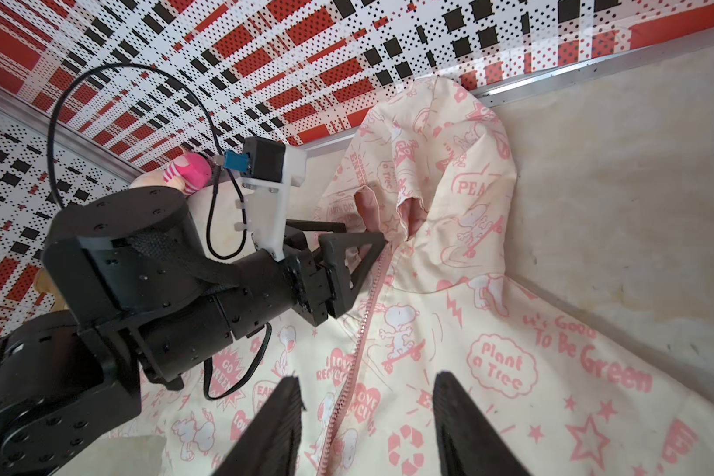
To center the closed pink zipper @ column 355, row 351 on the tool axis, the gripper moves 0.9cm to the left and 12.8cm down.
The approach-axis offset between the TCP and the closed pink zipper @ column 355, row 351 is 13.8cm.
